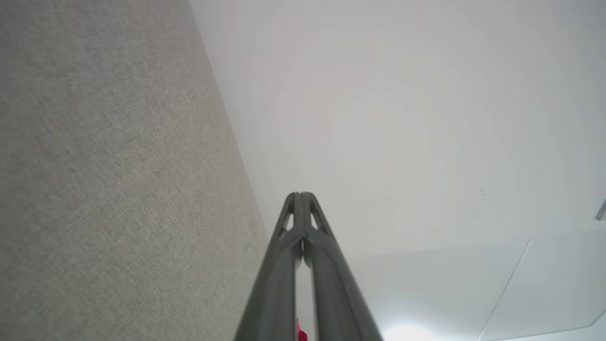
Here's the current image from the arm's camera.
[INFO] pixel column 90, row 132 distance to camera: 6.1 in
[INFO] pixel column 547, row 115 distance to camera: 19.7 in
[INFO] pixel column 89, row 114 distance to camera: 6.1 in
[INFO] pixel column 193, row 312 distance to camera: 9.2 in
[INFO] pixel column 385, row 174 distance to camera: 24.7 in
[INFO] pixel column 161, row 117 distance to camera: 8.9 in
